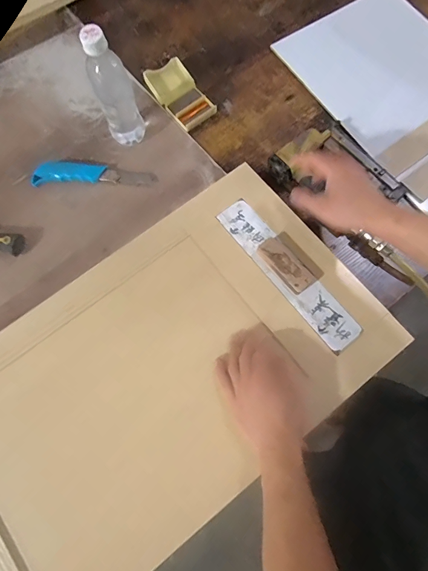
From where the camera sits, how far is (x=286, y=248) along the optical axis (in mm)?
553

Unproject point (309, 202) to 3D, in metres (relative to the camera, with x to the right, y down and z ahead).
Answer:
(0.129, -0.112, 0.468)

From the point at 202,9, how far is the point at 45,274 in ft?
2.053

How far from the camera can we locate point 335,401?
48.3cm

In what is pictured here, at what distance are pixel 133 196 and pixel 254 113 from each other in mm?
278

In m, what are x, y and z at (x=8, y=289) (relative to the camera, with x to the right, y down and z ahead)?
(-0.333, 0.006, 0.565)

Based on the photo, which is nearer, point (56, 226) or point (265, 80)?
point (56, 226)

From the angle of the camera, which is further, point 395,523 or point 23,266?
point 23,266

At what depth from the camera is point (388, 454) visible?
0.373 meters

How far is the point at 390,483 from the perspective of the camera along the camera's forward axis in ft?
1.131

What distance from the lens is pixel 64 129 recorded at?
24.92 inches

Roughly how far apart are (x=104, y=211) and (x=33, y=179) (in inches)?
5.40

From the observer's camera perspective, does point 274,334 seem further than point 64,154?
No

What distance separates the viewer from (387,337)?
1.672 ft

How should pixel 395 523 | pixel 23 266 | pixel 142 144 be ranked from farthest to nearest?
pixel 142 144, pixel 23 266, pixel 395 523

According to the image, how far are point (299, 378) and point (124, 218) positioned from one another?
15.32 inches

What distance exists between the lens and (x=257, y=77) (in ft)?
2.199

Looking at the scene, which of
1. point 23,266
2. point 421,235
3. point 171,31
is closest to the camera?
point 421,235

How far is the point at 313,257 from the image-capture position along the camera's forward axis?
0.551 m

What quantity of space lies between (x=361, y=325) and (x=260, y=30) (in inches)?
24.18

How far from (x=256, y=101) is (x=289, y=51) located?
5.29 inches

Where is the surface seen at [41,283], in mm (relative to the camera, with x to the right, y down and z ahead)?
(-284, -3, 575)

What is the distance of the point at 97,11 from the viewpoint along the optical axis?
0.715 m
